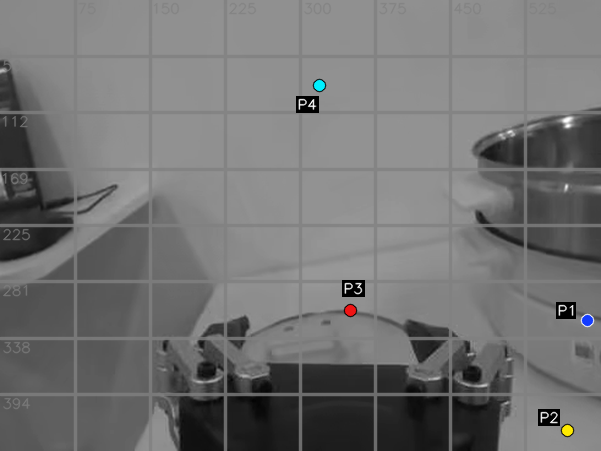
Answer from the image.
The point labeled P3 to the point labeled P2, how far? 30.2cm
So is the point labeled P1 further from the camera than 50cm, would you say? no
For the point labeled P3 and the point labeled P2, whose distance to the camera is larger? the point labeled P3
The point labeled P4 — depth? 67.1cm
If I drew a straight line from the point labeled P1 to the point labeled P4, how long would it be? 50.9cm
